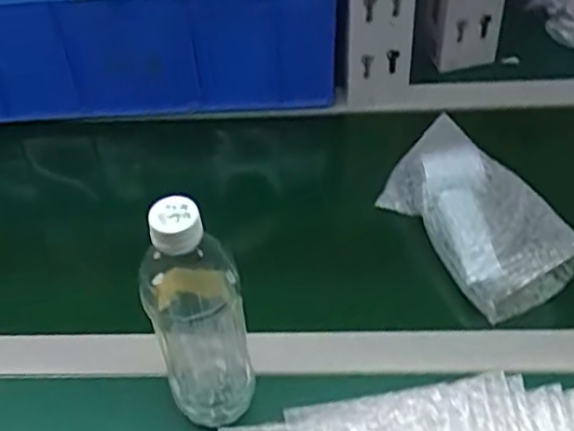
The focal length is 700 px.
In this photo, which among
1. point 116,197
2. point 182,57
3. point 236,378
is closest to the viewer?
point 236,378

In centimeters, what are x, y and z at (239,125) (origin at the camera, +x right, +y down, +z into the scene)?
(-5.7, -10.9, 85.4)

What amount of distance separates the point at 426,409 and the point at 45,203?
0.750 meters

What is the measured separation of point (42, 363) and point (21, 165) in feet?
1.241

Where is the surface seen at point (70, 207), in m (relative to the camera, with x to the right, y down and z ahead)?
(-0.335, -0.012, 1.081)

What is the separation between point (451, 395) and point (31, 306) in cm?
99.4

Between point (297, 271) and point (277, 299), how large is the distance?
0.182ft

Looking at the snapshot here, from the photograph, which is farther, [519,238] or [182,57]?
[182,57]

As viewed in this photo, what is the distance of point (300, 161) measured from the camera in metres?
0.903

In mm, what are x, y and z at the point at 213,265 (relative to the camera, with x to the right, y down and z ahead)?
(-51, 35, 493)

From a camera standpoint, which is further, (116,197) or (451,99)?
(116,197)

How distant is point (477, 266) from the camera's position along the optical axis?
617 mm

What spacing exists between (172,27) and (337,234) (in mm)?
379

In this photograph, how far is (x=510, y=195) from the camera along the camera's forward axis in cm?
64.2

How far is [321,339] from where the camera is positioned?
0.612 meters

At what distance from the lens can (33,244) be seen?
1144mm

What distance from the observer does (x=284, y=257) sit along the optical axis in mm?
1004

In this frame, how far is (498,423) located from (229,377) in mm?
205

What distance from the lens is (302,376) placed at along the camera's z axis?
59.2cm

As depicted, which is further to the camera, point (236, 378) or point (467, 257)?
point (467, 257)

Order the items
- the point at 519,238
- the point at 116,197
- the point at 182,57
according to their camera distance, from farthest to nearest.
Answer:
the point at 116,197 → the point at 182,57 → the point at 519,238

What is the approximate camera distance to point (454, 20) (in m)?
0.804

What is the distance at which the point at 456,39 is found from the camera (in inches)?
32.25
